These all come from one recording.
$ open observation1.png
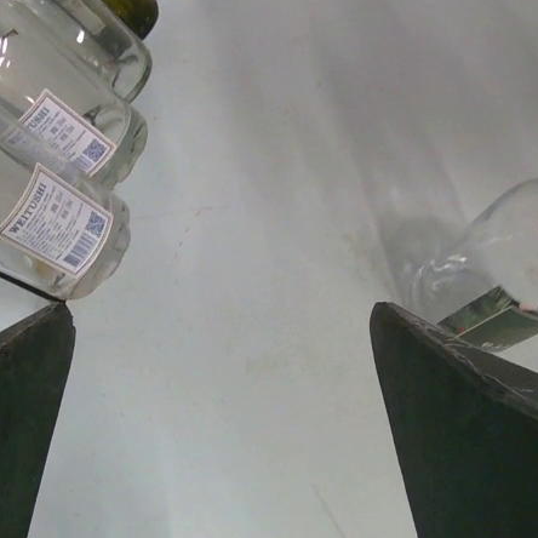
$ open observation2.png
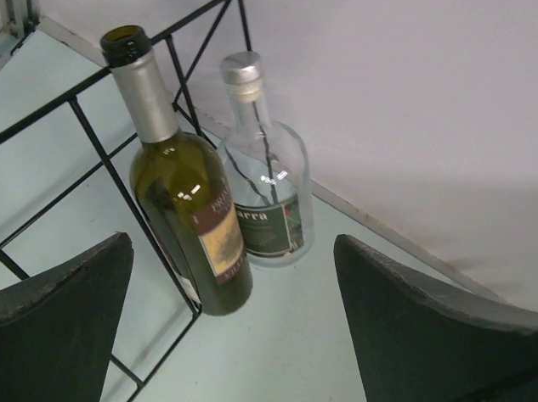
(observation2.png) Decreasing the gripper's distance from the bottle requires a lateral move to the left.
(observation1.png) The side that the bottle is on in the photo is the right.
